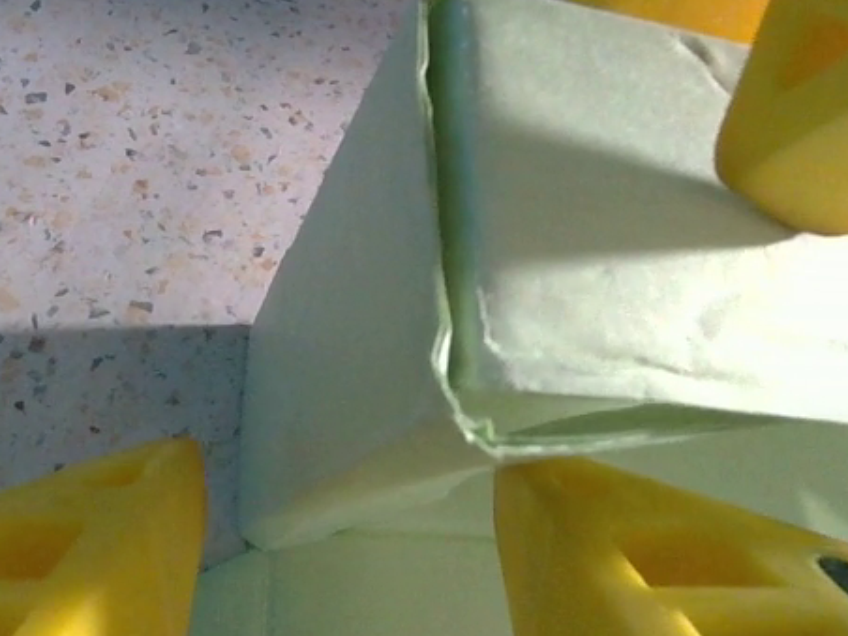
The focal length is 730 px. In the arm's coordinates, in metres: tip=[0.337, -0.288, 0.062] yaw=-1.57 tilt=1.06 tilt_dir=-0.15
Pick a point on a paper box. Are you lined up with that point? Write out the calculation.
Paper box: pixel (524, 272)
Where the gripper would land, going straight down: (349, 483)
Error right in the picture ≈ 0.000 m
Error up in the picture ≈ 0.003 m
Picture right, in the arm's axes = (cos(yaw), sin(yaw)) = (cos(-1.57), sin(-1.57)) = (0.001, -1.000)
Picture up, in the arm's axes = (-sin(yaw), cos(yaw)) = (1.000, 0.001)
Move = error right × picture right + error up × picture up = 0.000 × (0.001, -1.000) + 0.003 × (1.000, 0.001) = (0.003, 0.000) m
Goal = tip + move = (0.337, -0.288) + (0.003, 0.000) = (0.340, -0.288) m
Distance to move = √(0.003² + 0.000²) = 0.003 m
Lined up (within 0.02 m)? 0.003 < 0.02, so yes
